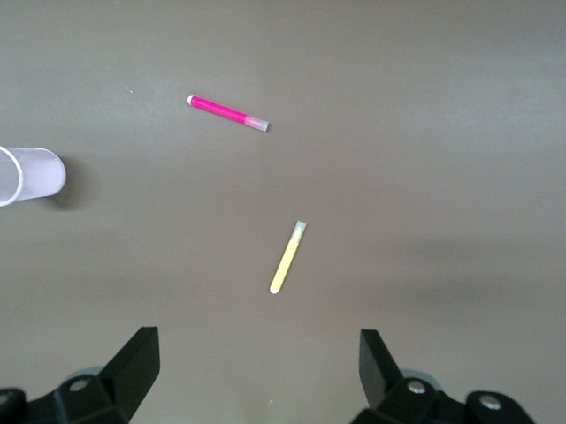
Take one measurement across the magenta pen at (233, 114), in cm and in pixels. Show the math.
True size ≈ 13.8 cm
Endpoints: (187, 98), (268, 127)
Apparent size = √((268 - 187)² + (127 - 98)²) = 86 px
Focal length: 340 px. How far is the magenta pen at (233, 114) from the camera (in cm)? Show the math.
Distance from the camera = focal length × true size / apparent size = 340 × 13.8 / 86 = 54.6 cm
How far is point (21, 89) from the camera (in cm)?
56.5
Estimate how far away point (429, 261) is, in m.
0.57
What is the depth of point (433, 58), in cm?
52.4
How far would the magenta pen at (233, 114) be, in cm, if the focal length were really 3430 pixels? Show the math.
Distance from the camera = focal length × true size / apparent size = 3430 × 13.8 / 86 = 550.4 cm
